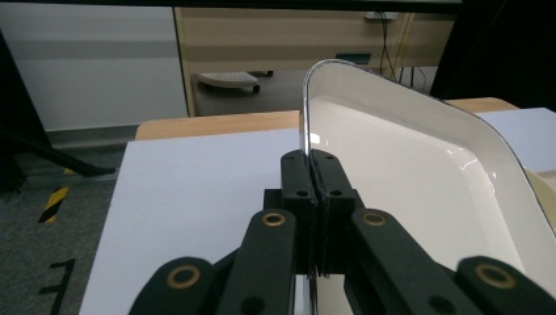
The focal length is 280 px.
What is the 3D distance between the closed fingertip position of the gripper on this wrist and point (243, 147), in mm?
295

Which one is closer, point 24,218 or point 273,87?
point 24,218

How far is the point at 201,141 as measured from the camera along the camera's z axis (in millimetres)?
408

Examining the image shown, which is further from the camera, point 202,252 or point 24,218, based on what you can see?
point 24,218

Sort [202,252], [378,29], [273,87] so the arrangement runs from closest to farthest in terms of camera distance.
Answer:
[202,252]
[378,29]
[273,87]

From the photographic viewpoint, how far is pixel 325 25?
1388 mm

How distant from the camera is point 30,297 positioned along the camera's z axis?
2.636 feet

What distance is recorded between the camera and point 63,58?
115.1cm

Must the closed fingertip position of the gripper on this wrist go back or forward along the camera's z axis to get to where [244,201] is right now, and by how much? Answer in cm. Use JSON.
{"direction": "forward", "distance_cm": 20.6}

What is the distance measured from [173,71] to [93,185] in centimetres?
59.8

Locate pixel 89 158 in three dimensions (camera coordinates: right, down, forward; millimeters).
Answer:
(-866, 7, 1302)

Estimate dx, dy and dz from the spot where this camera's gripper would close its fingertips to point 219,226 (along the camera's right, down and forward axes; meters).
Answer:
(-0.069, 0.064, 0.176)

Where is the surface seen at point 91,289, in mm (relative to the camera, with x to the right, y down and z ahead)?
(-151, 108, 229)

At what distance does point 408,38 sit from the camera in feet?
4.978

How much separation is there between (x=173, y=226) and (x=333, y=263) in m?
0.242

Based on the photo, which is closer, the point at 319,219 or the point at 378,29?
the point at 319,219

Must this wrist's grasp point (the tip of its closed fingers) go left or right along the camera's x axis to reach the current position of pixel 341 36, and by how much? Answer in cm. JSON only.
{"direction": "right", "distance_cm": 31.6}

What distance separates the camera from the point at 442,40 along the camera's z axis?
157.4 centimetres

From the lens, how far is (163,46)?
4.013 ft

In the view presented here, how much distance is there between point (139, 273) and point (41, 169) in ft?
4.295

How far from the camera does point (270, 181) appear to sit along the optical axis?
349 millimetres

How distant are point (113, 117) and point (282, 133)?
120.8 centimetres

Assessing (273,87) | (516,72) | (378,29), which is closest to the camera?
(516,72)

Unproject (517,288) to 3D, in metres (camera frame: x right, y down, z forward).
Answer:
(0.043, 0.023, 0.050)

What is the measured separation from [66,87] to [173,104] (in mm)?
441

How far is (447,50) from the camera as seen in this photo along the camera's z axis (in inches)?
53.26

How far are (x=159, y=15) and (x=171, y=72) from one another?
243 millimetres
